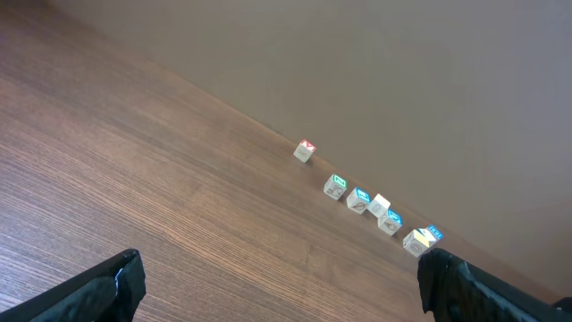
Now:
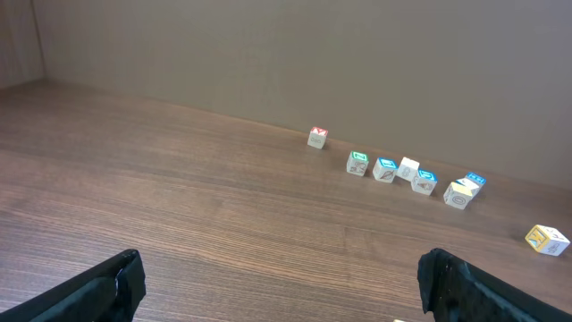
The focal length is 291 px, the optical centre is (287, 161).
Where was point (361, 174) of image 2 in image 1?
[336, 198]
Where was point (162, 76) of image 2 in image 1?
[171, 42]
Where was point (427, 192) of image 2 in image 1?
[390, 232]
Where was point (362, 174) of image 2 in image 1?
[336, 198]
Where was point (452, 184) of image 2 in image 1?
[414, 231]
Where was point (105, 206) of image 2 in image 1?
[80, 155]
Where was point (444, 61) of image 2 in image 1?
[439, 118]
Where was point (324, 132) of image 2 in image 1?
[312, 148]
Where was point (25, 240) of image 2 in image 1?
out of view
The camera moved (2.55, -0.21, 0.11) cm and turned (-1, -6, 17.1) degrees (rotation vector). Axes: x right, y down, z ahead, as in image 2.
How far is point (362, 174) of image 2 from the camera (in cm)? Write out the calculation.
Same point in image 1: (336, 198)
Lens distortion: small
Without the rotation = (336, 198) rotated by (1, 6, -17.1) degrees = (376, 173)
Parallax in x = 376 - 362 = 14 px
Pixels from centre = 376 - 287 = 89 px
Depth = (focal length * move right - pixels from centre * move ahead) / parallax = (291 * 2.55 - 89 * 0.11) / 14 = (742.05 - 9.79) / 14 = 732.26 / 14 = 52.3 cm
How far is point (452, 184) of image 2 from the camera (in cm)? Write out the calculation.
Same point in image 1: (414, 231)
Lens distortion: small
Without the rotation = (414, 231) rotated by (1, 6, -17.1) degrees = (467, 182)
Parallax in x = 467 - 452 = 15 px
Pixels from centre = 467 - 287 = 180 px
Depth = (focal length * move right - pixels from centre * move ahead) / parallax = (291 * 2.55 - 180 * 0.11) / 15 = (742.05 - 19.8) / 15 = 722.25 / 15 = 48.1 cm
